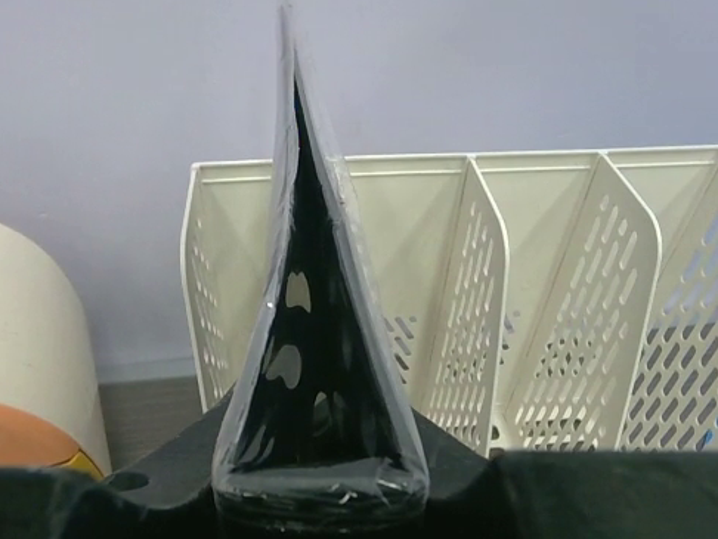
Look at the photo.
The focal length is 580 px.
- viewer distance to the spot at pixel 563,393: 0.42 meters
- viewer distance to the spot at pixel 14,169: 0.43 meters
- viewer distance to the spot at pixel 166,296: 0.53 meters
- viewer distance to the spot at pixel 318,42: 0.41 meters
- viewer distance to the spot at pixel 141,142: 0.43 meters
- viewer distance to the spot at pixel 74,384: 0.33 meters
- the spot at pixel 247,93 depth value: 0.43 meters
